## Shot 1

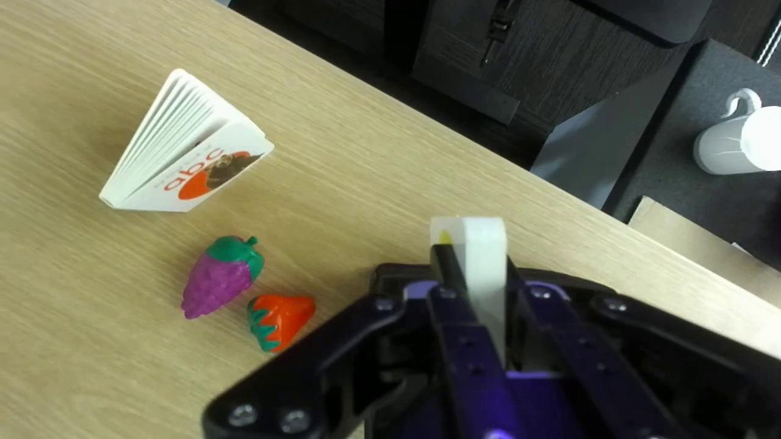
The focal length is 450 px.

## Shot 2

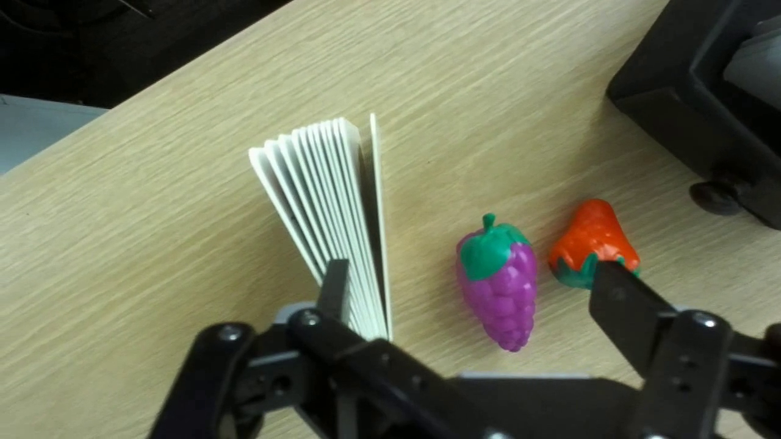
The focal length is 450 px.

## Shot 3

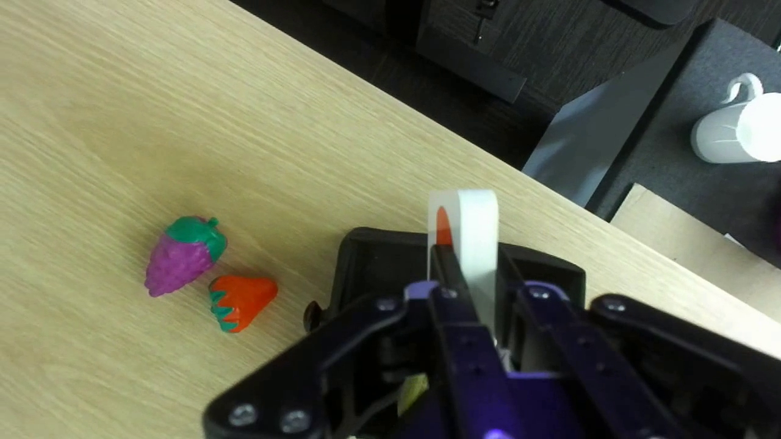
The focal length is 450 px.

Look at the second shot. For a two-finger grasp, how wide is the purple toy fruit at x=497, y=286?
3.9 centimeters.

